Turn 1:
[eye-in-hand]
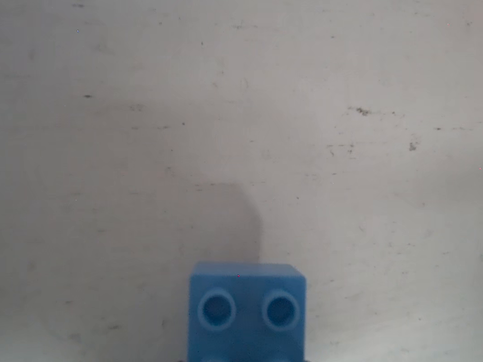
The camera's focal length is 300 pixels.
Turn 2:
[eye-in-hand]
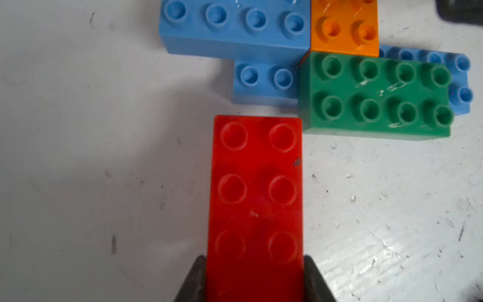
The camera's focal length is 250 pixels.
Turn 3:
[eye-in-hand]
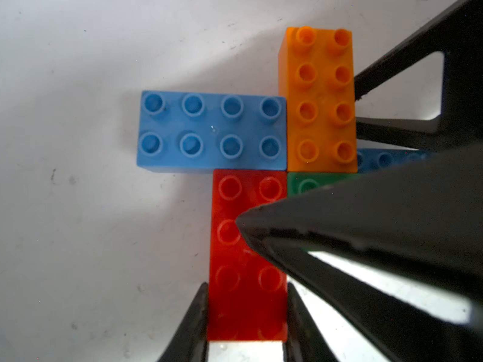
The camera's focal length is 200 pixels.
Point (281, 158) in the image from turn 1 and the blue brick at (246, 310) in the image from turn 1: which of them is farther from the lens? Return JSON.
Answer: {"answer": "point (281, 158) in the image from turn 1"}
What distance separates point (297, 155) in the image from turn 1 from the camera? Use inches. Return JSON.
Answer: {"answer_in": 4.7}
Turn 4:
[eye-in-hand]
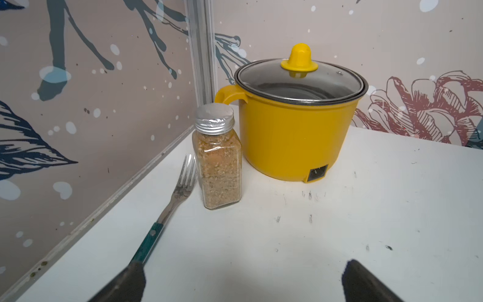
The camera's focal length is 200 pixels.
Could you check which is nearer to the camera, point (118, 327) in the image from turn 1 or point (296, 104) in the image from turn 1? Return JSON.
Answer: {"answer": "point (118, 327) in the image from turn 1"}
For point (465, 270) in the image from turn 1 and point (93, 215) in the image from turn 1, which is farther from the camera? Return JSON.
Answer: {"answer": "point (465, 270) in the image from turn 1"}
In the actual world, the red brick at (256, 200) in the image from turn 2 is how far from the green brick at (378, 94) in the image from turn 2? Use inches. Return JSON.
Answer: {"answer_in": 2.7}
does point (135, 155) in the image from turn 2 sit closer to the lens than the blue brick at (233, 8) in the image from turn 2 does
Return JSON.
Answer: {"answer": false}
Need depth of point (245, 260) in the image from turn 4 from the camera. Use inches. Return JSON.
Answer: {"answer_in": 8.3}
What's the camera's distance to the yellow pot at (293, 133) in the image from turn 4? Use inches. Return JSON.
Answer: {"answer_in": 9.6}
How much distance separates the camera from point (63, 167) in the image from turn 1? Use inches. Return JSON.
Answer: {"answer_in": 3.8}
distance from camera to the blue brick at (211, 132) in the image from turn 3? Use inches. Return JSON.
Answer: {"answer_in": 3.4}
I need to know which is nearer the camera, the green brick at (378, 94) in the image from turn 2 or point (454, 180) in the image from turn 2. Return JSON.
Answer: {"answer": "green brick at (378, 94) in the image from turn 2"}
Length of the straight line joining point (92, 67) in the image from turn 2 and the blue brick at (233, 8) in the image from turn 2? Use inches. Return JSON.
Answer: {"answer_in": 3.3}
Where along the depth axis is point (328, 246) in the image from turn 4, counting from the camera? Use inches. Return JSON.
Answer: {"answer_in": 8.7}
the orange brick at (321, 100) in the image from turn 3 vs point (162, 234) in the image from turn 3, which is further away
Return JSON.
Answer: {"answer": "point (162, 234) in the image from turn 3"}
